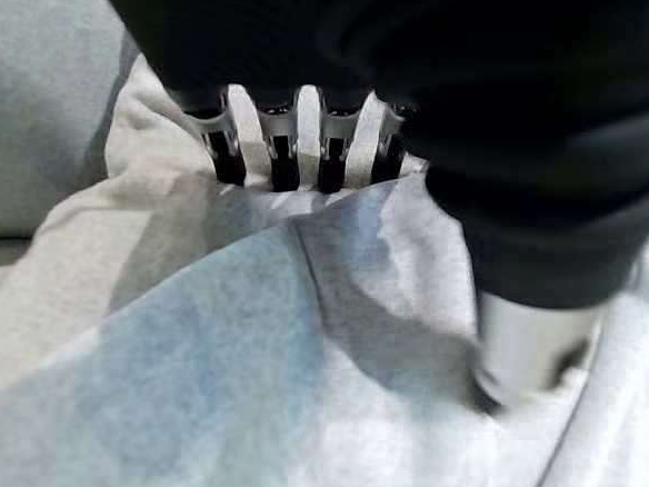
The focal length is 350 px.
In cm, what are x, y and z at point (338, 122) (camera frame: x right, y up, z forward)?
(0.5, 4.1, 12.0)

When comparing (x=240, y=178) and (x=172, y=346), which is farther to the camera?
(x=240, y=178)

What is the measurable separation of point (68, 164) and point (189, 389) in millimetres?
186

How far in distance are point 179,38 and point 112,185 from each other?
0.318 feet

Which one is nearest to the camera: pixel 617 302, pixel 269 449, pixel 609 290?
pixel 609 290

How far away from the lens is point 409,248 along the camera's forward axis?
0.398 feet

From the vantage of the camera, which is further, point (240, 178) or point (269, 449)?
point (240, 178)

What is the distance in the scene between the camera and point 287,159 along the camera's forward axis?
14.3 centimetres

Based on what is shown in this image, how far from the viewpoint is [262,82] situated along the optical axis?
0.271ft

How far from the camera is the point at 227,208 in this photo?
143 millimetres

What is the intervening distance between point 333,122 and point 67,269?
0.102 meters

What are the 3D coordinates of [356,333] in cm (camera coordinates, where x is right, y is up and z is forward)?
(1.0, -2.8, 10.8)

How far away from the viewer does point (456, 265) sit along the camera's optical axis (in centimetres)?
11.5

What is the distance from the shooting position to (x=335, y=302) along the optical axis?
0.114m

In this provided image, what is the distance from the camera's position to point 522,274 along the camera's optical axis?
61mm

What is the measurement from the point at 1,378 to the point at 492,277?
0.403ft

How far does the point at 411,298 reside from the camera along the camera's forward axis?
4.38 inches

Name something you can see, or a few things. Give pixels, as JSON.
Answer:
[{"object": "cloth", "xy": [247, 334]}]
